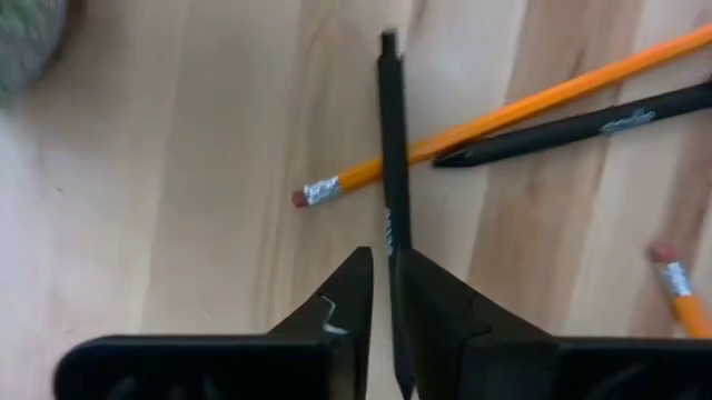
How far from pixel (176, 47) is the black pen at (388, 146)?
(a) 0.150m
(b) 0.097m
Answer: b
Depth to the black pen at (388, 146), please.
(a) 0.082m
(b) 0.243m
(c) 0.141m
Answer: c
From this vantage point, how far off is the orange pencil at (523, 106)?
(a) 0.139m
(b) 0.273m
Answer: a
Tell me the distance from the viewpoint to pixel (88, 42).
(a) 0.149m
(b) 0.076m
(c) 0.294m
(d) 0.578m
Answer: a
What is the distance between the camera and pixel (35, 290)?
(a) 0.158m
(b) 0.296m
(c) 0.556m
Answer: a
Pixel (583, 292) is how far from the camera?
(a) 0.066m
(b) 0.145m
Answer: b
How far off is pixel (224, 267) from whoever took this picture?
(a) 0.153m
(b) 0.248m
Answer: a
